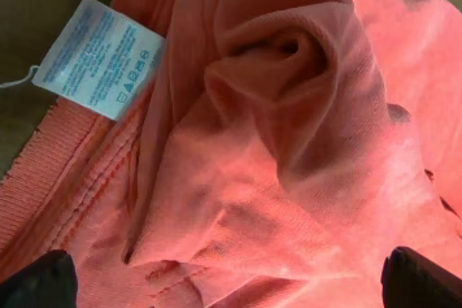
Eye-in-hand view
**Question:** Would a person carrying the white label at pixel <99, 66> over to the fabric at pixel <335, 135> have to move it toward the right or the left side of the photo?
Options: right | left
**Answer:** right

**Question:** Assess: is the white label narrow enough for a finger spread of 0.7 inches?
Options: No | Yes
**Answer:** No

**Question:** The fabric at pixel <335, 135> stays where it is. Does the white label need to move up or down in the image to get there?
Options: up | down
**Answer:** down

